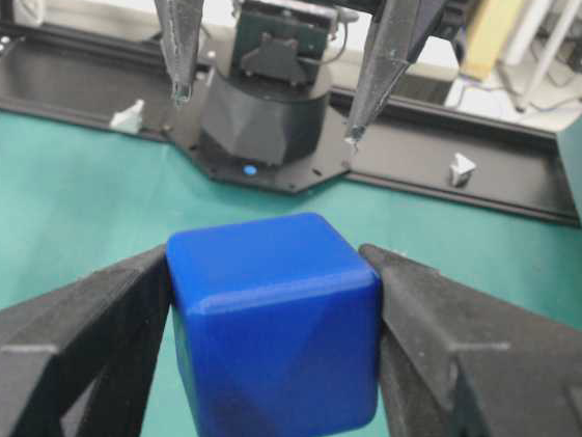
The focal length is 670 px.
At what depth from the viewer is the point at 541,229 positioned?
2.330 ft

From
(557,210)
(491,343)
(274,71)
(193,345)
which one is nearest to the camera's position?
(491,343)

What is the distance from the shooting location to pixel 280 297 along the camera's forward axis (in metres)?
0.123

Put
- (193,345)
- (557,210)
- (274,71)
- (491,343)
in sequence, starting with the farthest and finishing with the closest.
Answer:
(557,210) → (274,71) → (193,345) → (491,343)

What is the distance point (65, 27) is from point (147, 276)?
27.35 inches

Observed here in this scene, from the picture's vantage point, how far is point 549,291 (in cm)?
64.9

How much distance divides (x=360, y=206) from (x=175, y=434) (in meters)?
0.303

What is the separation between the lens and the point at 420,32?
249 mm

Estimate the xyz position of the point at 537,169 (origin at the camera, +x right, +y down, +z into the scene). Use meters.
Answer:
(0.278, -0.055, 0.772)

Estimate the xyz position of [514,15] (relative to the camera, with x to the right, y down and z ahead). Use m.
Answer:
(0.550, -0.501, 1.696)

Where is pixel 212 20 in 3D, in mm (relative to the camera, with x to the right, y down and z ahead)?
(-102, -257, 881)

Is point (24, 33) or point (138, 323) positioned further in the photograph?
point (24, 33)

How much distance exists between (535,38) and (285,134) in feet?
4.626

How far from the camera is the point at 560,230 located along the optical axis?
718mm

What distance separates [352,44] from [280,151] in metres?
0.320

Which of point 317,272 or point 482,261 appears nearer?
point 317,272

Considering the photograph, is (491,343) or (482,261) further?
(482,261)

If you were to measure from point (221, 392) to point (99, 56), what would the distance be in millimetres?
688

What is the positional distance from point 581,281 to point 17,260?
1.710 feet

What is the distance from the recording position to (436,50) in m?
0.949

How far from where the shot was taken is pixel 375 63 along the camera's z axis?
0.252 meters

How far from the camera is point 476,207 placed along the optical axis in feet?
2.326

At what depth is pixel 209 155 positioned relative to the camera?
64.5cm
